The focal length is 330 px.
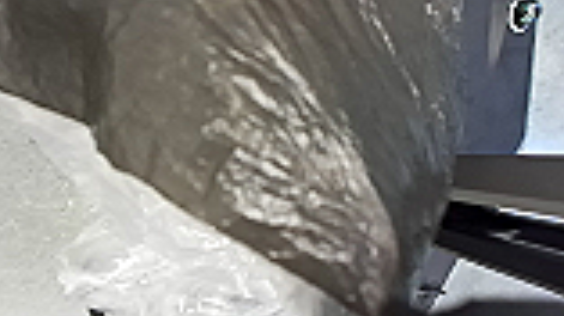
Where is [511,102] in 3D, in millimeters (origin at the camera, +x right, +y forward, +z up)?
(379, 529, 92)

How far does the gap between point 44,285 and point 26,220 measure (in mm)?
140

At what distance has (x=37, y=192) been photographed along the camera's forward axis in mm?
624

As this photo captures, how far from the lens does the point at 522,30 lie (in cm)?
50.2

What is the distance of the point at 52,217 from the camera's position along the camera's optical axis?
64.1cm

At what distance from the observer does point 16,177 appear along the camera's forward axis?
60.8 cm

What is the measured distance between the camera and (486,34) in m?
0.492

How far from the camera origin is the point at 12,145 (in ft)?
1.955

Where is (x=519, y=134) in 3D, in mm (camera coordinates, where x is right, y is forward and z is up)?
(402, 544, 40)

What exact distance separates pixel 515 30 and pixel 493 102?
11.4cm

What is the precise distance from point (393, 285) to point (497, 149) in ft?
1.658

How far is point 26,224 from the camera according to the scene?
2.067 ft

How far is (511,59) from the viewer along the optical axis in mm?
514

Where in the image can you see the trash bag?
(256, 138)

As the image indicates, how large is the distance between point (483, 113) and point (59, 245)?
812 mm
